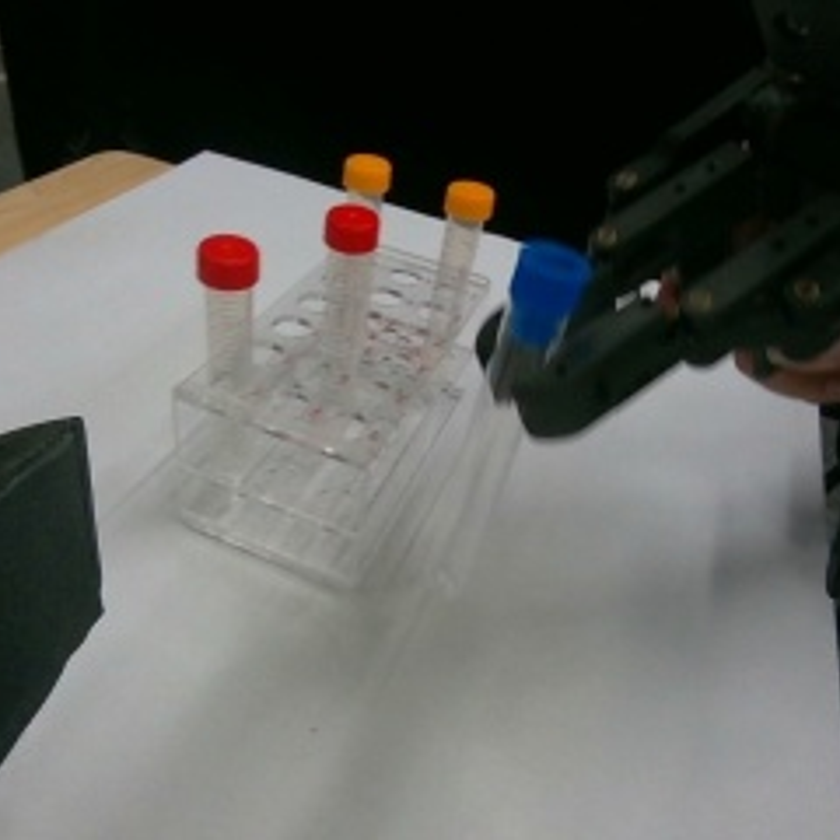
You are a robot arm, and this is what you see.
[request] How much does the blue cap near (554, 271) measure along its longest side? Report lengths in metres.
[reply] 0.02 m or so.
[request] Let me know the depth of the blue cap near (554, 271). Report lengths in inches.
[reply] It's 7 in away.
